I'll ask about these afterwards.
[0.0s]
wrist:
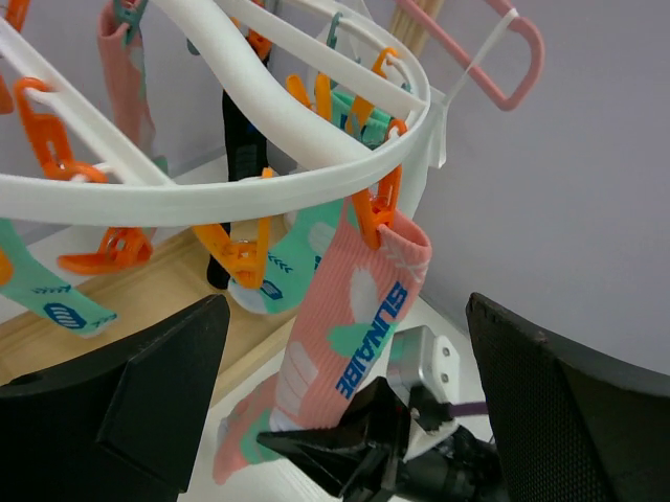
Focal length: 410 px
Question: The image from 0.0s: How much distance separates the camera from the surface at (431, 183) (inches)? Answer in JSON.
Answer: {"result_in": 25.6}

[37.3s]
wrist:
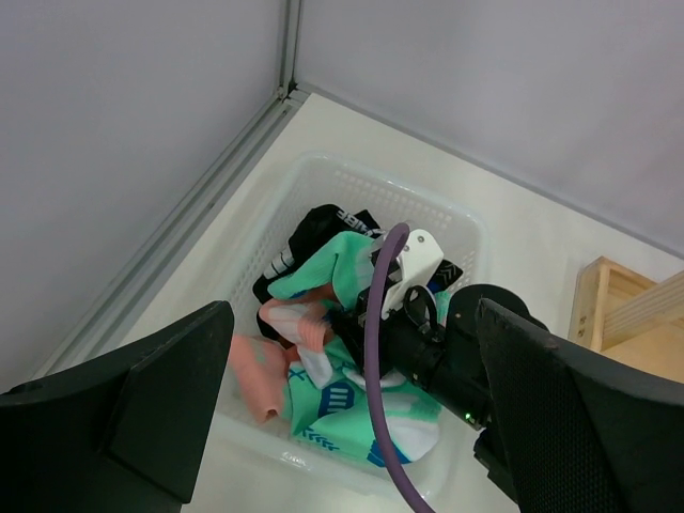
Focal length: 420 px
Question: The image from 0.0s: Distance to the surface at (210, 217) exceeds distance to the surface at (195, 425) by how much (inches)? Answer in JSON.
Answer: {"result_in": 1.2}

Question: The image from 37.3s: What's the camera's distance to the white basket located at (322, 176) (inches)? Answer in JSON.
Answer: {"result_in": 21.5}

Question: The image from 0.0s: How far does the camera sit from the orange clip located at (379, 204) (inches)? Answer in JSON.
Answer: {"result_in": 8.8}

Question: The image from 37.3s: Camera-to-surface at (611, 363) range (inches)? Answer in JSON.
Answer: {"result_in": 3.5}

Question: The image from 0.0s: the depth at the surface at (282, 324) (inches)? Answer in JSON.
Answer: {"result_in": 25.3}

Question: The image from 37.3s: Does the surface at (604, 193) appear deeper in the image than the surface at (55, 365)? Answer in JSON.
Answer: {"result": true}

